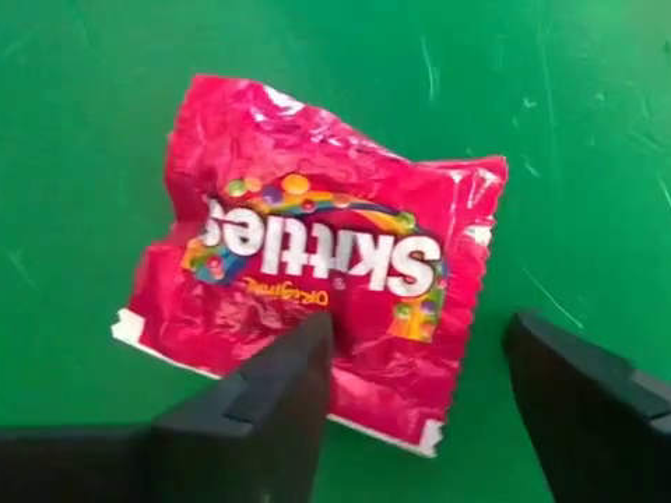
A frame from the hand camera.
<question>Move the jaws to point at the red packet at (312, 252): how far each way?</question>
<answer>left by 27 millimetres, up by 18 millimetres</answer>
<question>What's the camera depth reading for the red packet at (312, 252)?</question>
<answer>106 millimetres</answer>
